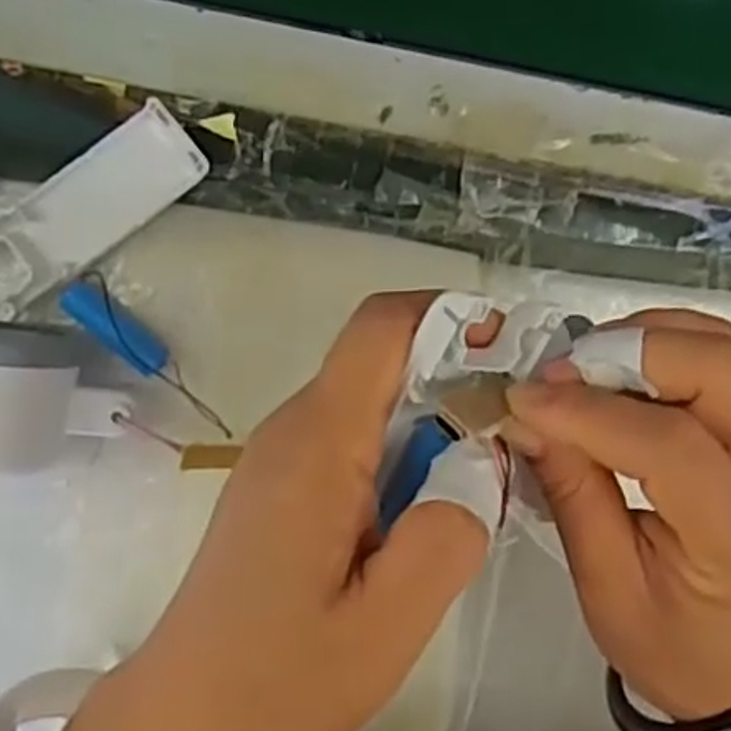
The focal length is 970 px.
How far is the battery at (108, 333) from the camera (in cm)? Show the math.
Opposite edges: (66, 286), (166, 368)
Real span ≈ 5.4 cm
Apparent span = sqrt((166 - 66)^2 + (368 - 286)^2) = 129 px
Depth = focal length * real span / apparent span = 970 * 5.4 / 129 = 40.6 cm
